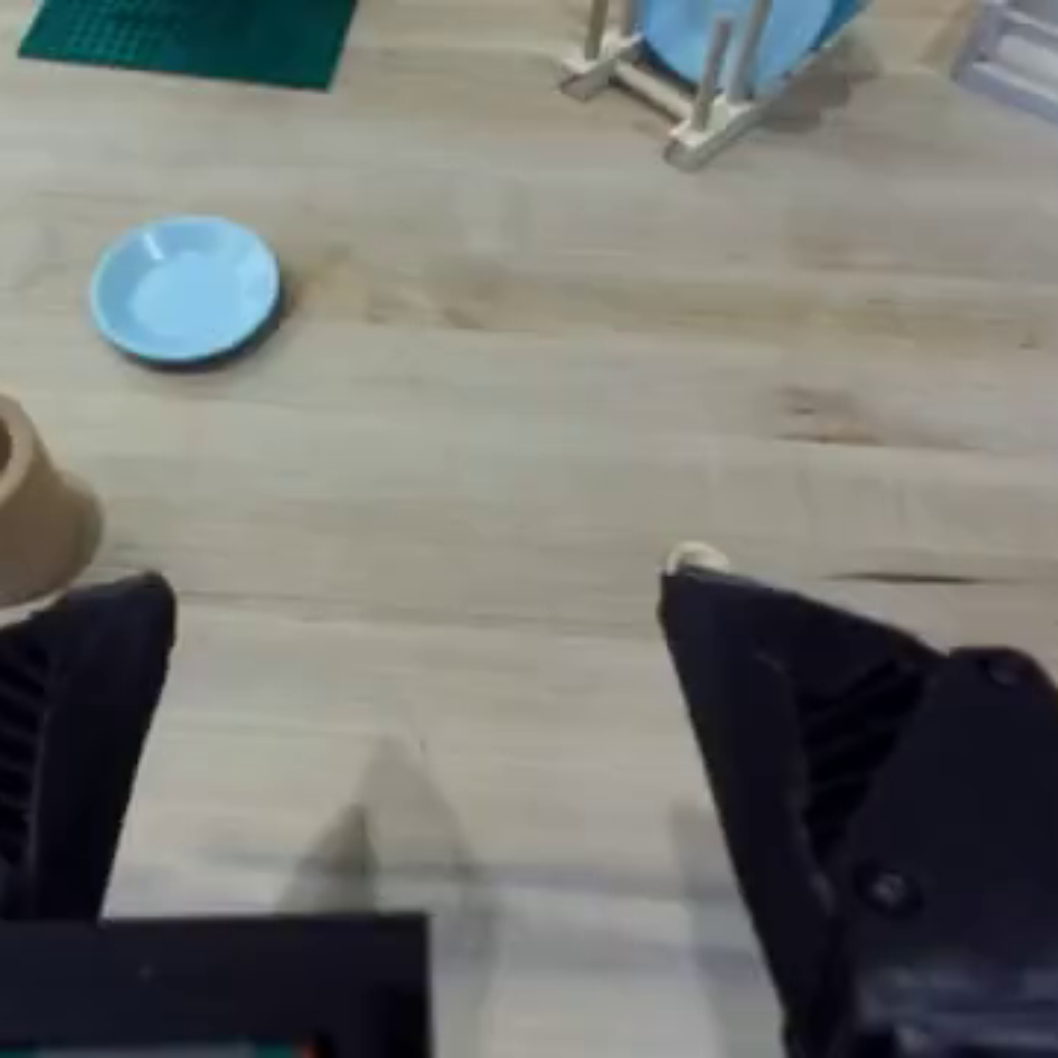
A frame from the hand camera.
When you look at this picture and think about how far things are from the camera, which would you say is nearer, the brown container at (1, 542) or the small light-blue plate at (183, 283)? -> The brown container.
